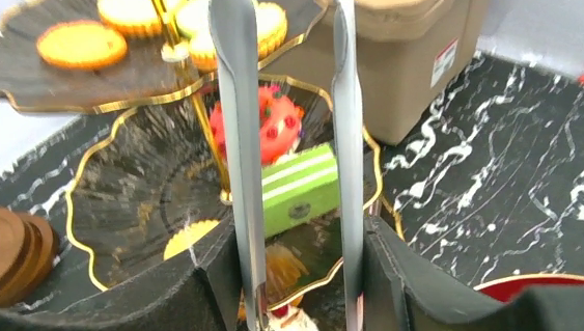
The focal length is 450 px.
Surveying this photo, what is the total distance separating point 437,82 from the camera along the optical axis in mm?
501

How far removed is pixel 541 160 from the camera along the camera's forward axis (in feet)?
1.489

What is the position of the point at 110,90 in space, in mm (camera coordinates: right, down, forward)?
(-79, -33, 203)

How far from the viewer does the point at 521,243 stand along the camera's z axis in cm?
39.3

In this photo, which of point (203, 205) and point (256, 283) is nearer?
point (256, 283)

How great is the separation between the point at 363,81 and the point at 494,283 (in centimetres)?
22.0

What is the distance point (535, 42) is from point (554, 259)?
0.315m

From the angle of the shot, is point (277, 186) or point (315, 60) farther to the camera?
point (315, 60)

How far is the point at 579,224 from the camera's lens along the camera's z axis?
1.302 ft

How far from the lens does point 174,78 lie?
0.211 meters

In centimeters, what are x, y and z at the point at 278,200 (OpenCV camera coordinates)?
(-0.8, 2.2, 28.0)

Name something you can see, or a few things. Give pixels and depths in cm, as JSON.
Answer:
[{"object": "stand", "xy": [134, 177], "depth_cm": 33.0}]

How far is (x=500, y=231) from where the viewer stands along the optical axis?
1.329 feet

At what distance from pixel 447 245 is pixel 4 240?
41.4cm

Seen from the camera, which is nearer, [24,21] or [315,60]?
[24,21]

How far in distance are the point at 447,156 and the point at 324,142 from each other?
205 millimetres

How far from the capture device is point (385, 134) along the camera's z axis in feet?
1.566

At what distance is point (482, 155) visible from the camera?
1.541ft
